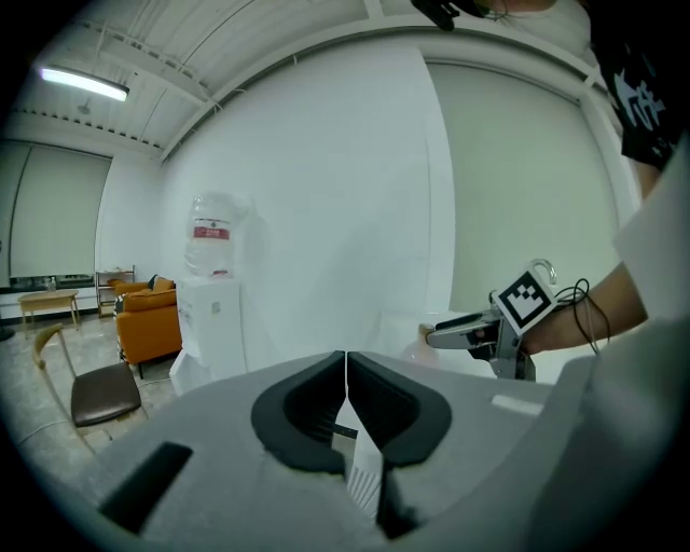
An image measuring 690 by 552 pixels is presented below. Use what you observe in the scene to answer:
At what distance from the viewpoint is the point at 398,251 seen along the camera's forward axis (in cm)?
59.1

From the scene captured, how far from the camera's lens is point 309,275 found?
2.341ft

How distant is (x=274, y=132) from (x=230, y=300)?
1.081 meters

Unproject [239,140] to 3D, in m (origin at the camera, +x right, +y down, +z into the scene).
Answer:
(-0.820, -1.040, 0.923)

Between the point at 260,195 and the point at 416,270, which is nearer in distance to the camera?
the point at 416,270

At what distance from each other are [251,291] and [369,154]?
0.913 metres

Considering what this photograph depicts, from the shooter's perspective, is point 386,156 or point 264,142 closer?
point 386,156

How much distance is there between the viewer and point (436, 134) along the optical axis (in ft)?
1.705

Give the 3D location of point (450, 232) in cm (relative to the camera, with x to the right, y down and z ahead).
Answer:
(38.5, -15.3, 52.9)

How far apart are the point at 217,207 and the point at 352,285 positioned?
83.7 centimetres

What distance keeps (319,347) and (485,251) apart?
89.3cm

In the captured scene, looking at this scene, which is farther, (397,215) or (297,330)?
(297,330)

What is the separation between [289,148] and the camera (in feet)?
2.486

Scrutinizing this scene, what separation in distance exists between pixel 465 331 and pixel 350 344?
522 mm

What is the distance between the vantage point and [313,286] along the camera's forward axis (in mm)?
709

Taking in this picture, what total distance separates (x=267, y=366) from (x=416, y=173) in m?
1.227

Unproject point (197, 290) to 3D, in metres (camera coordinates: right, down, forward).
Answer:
(-0.711, 0.081, 0.627)

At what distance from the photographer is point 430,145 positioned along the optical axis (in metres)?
0.532

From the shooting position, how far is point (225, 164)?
964mm

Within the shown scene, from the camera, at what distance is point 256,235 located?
82.3cm

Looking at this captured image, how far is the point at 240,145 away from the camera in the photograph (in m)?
0.913
